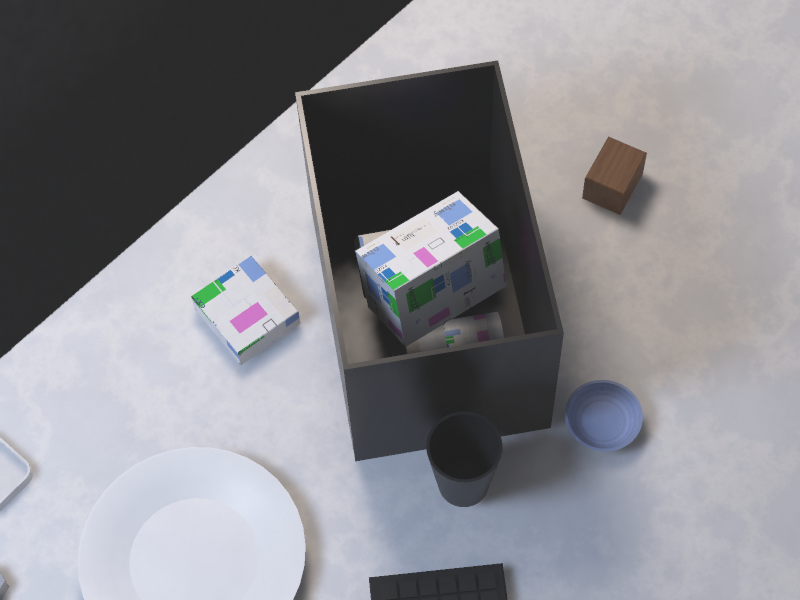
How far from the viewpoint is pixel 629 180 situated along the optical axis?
1.837m

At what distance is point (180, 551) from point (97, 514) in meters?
0.089

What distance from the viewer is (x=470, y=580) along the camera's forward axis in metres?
1.672

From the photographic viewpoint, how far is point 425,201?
73.98 inches

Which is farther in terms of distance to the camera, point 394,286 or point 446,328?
point 446,328

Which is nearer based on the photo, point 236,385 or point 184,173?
point 236,385

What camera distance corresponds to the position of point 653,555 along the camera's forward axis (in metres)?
1.696

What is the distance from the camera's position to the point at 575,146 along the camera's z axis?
1910mm

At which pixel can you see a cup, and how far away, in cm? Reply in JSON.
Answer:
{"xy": [464, 456], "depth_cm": 173.4}

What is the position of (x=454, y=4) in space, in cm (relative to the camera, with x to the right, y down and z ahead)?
(6.2, -33.9, 200.0)

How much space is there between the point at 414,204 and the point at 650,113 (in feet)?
0.935

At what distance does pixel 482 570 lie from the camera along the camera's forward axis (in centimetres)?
167.9

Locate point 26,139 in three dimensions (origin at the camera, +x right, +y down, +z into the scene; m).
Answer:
(-0.414, -0.178, 1.935)

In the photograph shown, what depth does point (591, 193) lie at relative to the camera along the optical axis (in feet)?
6.102

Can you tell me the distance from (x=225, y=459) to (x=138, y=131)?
0.539m

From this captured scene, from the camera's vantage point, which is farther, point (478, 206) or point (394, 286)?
point (478, 206)

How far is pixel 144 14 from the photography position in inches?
76.94

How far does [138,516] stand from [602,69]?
2.349ft
